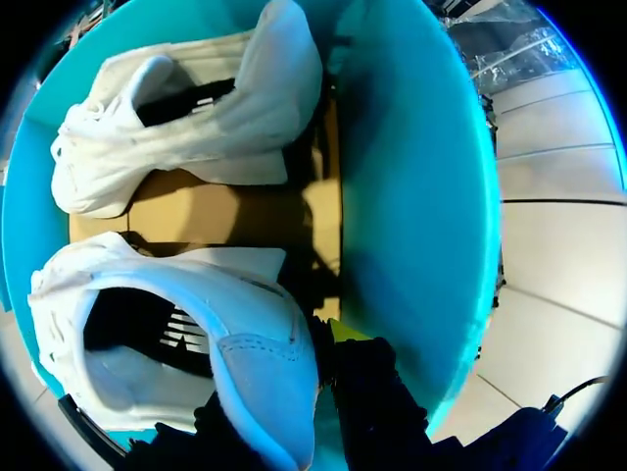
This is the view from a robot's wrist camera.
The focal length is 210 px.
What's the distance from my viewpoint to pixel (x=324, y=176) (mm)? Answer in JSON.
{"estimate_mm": 168}

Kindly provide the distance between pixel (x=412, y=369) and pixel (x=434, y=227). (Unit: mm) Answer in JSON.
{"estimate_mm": 61}

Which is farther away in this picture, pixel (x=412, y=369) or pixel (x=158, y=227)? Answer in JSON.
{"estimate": "pixel (x=158, y=227)"}

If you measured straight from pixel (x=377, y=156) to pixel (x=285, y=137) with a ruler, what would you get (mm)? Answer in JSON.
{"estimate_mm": 53}

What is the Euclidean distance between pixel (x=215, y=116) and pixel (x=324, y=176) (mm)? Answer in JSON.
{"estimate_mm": 112}

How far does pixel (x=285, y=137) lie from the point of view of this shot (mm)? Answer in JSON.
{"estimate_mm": 110}

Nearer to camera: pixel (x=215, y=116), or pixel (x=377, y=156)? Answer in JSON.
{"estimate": "pixel (x=215, y=116)"}

